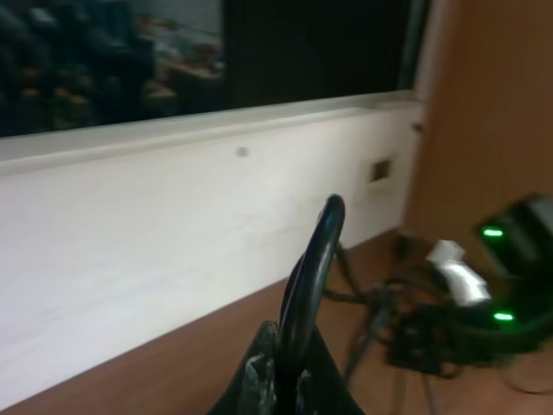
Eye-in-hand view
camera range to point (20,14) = 47.5 cm
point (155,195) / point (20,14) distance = 27.9 cm
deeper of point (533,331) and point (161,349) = point (161,349)
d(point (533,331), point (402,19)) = 78.8 cm
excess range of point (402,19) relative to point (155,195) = 28.4 cm
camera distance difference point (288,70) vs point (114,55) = 18.6 cm
